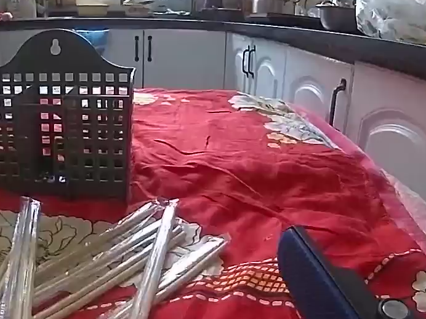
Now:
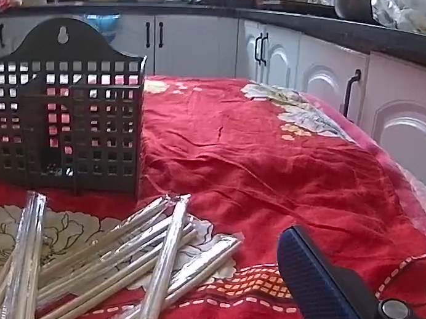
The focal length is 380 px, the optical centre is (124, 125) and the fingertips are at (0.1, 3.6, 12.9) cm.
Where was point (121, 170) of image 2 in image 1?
[112, 177]
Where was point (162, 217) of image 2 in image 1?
[152, 221]
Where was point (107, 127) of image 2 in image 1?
[98, 135]
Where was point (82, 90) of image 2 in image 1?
[74, 100]
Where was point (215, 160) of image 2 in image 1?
[202, 167]
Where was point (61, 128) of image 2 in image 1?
[54, 136]
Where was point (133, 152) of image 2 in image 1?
[124, 159]
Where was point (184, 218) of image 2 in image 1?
[173, 220]
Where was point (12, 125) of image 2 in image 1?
[6, 133]
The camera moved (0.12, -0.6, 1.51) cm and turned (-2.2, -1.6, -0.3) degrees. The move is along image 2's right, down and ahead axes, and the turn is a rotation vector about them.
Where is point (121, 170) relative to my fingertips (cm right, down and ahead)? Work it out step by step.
Match in image 1: (112, 177)
Lens distortion: small
Without the rotation = (112, 177) rotated by (2.2, 1.6, 0.3) degrees = (122, 162)
Parallax in y = 162 - 170 = -8 px, too small to triangulate
Estimated depth ≈ 35.2 cm
Right of the camera = (x - centre x) × depth / focal length = (121 - 124) × 35.2 / 380 = -0.3 cm
Down from the camera = (y - centre y) × depth / focal length = (170 - 125) × 35.2 / 380 = 4.2 cm
Offset = (right, down, depth) - fingertips = (-0.3, 4.2, 35.2) - (0.1, 3.6, 12.9) = (-0.4, 0.6, 22.3) cm
Between the fingers? no
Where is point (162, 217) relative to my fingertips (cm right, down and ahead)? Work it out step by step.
Match in image 1: (152, 221)
Lens distortion: small
Without the rotation = (152, 221) rotated by (2.2, 1.6, 0.3) degrees = (162, 206)
Parallax in y = 206 - 217 = -11 px
Pixels from centre = 206 - 125 = 81 px
Depth = (focal length × move down - pixels from centre × move ahead) / parallax = (380 × (-0.6) - 81 × 1.51) / (-11) = (-228 - 122.31) / (-11) = -350.31 / (-11) = 31.8 cm
Right of the camera ≈ 3.3 cm
Down from the camera ≈ 8.0 cm
Offset = (right, down, depth) - fingertips = (3.3, 8.0, 31.8) - (0.1, 3.6, 12.9) = (3.2, 4.4, 18.9) cm
Between the fingers? no
